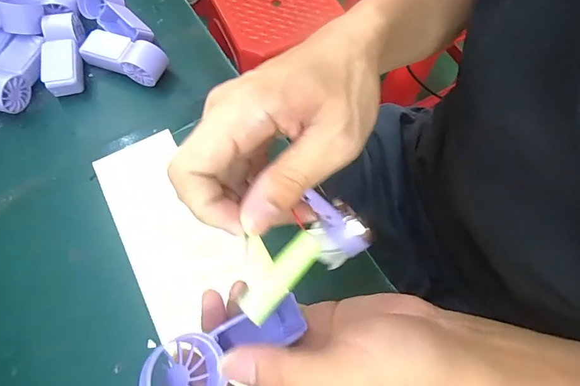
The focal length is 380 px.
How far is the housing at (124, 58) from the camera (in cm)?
41.4
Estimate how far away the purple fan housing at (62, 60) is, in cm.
40.7
